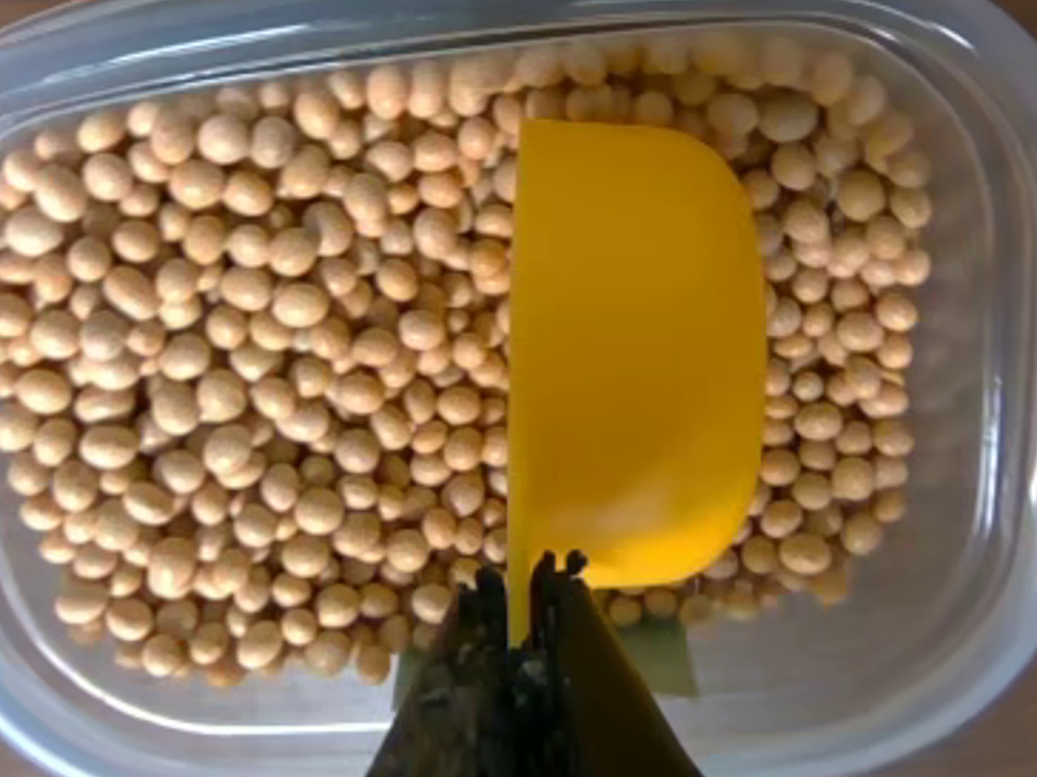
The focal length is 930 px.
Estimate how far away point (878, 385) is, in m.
0.140
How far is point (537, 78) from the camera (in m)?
0.120
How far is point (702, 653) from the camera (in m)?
0.147
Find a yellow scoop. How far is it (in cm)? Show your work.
Pixel: (633, 246)
Edge pixels: (633, 584), (641, 128)
Span in pixels = sqrt((641 - 633)^2 + (584 - 128)^2) = 456 px
Actual span: about 5.7 cm
Distance = focal length * actual span / span in pixels = 930 * 5.7 / 456 = 11.6 cm
